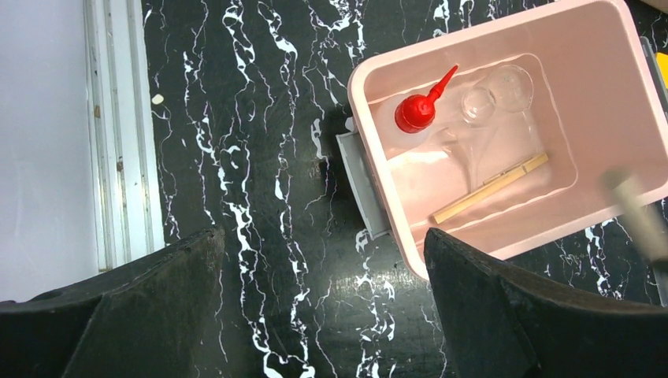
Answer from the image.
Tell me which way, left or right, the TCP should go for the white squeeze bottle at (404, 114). I'm going with right.
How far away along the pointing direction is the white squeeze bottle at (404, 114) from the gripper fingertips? Roughly 17.3cm ahead of the tips.
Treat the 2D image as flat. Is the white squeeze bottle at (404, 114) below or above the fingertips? The white squeeze bottle at (404, 114) appears above the fingertips in the 2D image.
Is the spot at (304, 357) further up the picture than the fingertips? No.
